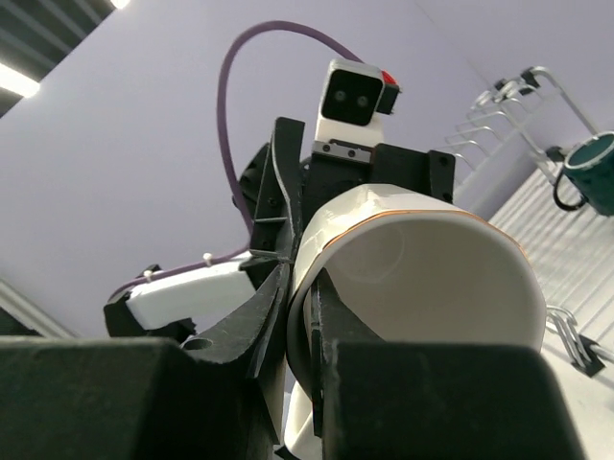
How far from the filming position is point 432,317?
0.532ft

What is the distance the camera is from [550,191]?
0.746 m

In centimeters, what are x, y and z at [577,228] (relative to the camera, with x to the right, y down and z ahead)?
(43.3, 0.1, 61.5)

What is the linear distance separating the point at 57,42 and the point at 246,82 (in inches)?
93.01

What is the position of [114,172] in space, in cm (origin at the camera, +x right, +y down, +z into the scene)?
(-40.0, -11.1, 75.1)

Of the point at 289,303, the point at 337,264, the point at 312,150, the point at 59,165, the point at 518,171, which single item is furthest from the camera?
the point at 518,171

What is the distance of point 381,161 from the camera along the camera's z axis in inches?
11.39

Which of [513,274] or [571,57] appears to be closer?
[513,274]

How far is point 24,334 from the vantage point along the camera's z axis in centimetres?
75.7

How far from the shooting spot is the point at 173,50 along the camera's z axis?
2.451ft

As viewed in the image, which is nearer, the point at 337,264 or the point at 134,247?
the point at 337,264

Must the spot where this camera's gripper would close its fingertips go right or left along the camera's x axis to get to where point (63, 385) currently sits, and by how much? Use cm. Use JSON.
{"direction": "left", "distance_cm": 1.6}

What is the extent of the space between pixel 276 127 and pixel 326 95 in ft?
0.172

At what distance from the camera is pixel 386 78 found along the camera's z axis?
0.932 feet

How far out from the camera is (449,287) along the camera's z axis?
15.8cm

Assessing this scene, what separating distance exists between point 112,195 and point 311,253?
752 millimetres

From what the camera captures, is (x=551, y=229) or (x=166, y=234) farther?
(x=166, y=234)

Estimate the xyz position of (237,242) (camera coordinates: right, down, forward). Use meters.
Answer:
(-0.163, 0.032, 0.802)

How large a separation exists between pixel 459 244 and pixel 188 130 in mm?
723

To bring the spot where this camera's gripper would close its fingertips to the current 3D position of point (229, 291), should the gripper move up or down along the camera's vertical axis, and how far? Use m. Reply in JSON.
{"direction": "down", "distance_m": 0.052}

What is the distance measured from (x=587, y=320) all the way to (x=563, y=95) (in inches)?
12.70

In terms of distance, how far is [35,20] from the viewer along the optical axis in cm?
220.7

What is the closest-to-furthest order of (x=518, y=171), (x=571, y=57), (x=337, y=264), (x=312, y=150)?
(x=337, y=264)
(x=312, y=150)
(x=571, y=57)
(x=518, y=171)

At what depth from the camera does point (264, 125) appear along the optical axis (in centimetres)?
78.8

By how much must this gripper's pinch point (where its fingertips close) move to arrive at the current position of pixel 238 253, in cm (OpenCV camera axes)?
(-8.3, 1.1, 29.1)

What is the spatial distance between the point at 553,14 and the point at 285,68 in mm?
483

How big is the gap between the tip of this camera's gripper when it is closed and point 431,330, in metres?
0.062
